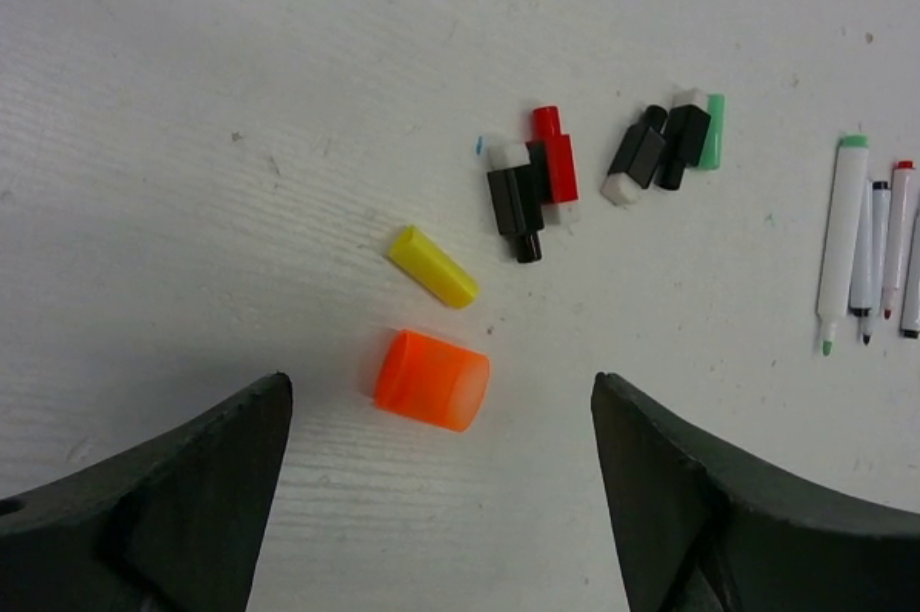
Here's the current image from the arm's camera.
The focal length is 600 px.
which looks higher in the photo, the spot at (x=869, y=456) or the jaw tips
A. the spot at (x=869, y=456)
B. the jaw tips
B.
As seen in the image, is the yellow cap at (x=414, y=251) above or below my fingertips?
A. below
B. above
B.
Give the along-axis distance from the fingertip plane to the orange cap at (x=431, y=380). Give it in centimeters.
2.0 centimeters
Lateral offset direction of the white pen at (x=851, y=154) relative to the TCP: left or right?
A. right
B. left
A.
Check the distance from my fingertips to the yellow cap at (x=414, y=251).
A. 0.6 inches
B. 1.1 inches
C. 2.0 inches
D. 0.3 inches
C.
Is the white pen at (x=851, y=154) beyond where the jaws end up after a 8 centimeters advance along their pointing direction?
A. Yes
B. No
A.
